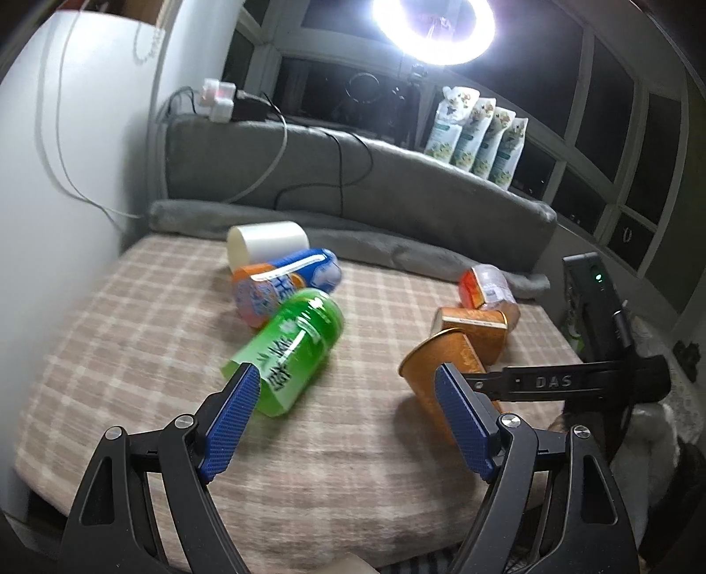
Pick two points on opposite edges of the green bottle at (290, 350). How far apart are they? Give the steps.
Physical span ≈ 5.7 cm
Edge pixels: (265, 325), (314, 373)
Span in pixels = sqrt((314 - 265)^2 + (373 - 325)^2) = 69 px
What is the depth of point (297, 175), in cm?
42.1
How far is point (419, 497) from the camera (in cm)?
17.0
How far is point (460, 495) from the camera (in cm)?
17.4
